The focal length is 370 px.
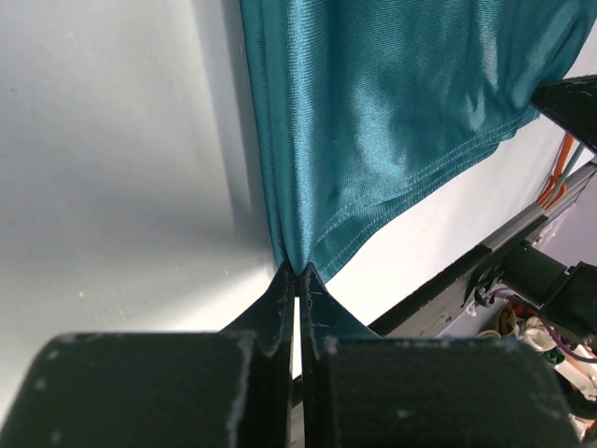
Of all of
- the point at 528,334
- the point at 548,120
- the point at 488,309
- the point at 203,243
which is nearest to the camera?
the point at 203,243

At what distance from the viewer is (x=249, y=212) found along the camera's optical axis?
5.26 inches

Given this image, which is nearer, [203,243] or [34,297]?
[34,297]

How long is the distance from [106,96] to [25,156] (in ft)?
0.071

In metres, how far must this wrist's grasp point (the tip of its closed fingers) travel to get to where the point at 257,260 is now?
0.017

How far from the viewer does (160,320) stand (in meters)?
0.133

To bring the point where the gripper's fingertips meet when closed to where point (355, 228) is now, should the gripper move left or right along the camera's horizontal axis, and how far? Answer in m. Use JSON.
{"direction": "right", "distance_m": 0.028}

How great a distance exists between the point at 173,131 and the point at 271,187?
0.041 m

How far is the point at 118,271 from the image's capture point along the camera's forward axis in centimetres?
11.0

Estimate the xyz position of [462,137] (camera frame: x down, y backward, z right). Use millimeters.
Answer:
(-51, -208, 92)

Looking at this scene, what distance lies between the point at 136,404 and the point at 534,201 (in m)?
0.523

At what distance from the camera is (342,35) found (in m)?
0.118

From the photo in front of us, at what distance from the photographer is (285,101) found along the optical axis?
10.9 cm

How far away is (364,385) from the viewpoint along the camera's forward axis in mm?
31

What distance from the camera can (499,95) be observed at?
212 mm

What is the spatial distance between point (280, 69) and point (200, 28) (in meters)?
0.024

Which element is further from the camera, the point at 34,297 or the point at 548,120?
the point at 548,120

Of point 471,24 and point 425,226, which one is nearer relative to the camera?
point 471,24

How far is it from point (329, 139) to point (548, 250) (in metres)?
0.798

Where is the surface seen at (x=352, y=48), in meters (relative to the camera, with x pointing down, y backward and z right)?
(-0.061, -0.123, 0.017)

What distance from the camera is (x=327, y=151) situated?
0.140 meters

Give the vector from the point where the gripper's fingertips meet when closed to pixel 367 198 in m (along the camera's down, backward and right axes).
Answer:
(-0.031, -0.024, 0.033)

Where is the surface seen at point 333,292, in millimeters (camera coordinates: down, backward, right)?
(39, -216, 19)

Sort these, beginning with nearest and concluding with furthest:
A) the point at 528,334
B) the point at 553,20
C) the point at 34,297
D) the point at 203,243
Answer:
1. the point at 34,297
2. the point at 203,243
3. the point at 553,20
4. the point at 528,334

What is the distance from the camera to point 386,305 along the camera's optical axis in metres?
0.295

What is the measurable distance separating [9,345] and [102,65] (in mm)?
80

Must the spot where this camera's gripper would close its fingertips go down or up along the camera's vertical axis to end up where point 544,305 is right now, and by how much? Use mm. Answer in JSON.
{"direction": "down", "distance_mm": 78}
